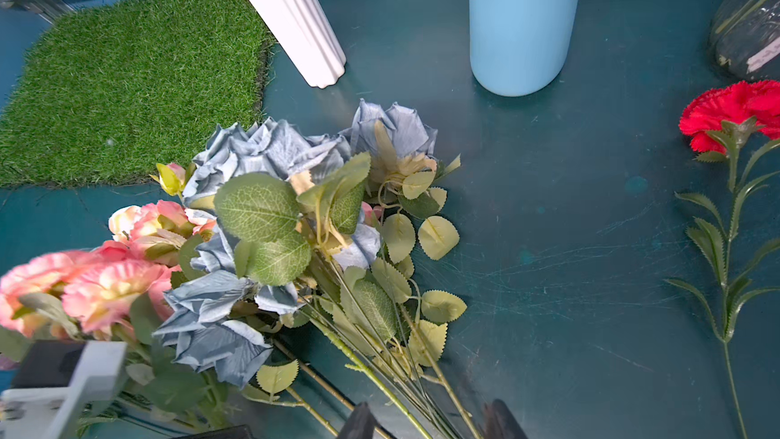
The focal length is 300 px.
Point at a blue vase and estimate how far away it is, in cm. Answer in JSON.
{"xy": [520, 28], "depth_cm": 25.6}
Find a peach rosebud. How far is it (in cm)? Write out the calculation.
Position in the image: (101, 293)
Edges: (112, 262), (122, 322)
Apparent span = sqrt((122 - 112)^2 + (322 - 262)^2) = 61 px
Real span: about 4.4 cm
Distance = focal length * real span / apparent span = 300 * 4.4 / 61 = 21.6 cm
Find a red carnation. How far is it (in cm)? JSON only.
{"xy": [774, 102], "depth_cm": 22.1}
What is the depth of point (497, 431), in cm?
8.3
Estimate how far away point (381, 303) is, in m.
0.254
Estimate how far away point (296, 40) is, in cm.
32.1
